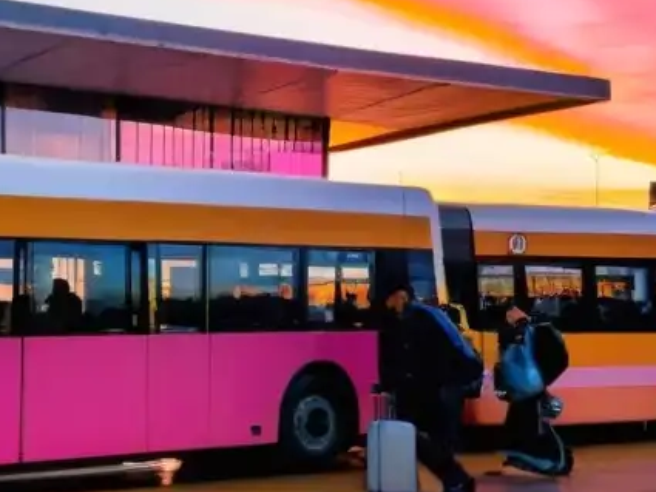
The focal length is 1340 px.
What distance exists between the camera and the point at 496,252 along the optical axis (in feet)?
56.4

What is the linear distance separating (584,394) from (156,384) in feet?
21.8

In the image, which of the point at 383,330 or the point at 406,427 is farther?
the point at 383,330

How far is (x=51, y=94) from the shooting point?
2575 cm

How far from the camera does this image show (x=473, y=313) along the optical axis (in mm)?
17073

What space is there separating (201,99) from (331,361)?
1351cm

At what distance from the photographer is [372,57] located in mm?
23060

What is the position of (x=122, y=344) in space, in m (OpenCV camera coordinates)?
(-1.95, 0.94, 12.68)

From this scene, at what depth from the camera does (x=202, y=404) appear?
524 inches

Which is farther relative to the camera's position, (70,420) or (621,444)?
(621,444)

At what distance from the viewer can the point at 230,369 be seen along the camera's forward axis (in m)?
13.6

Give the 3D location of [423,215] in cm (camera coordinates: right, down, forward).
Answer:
(109, -36, 1570)

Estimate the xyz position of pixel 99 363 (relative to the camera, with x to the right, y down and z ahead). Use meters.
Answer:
(-2.14, 1.10, 12.47)

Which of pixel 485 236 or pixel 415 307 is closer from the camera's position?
pixel 415 307

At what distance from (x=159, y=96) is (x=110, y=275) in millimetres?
14687

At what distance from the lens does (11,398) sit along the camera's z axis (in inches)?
466

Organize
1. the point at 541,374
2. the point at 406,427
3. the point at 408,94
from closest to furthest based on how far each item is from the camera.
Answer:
the point at 406,427 → the point at 541,374 → the point at 408,94

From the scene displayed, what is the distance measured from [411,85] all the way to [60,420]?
14.1 metres

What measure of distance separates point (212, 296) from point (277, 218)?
3.98 feet

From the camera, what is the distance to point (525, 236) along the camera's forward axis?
1734 cm

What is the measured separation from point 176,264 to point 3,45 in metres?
9.24

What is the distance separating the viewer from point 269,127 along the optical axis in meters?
29.7

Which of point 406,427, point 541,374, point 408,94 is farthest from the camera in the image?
point 408,94
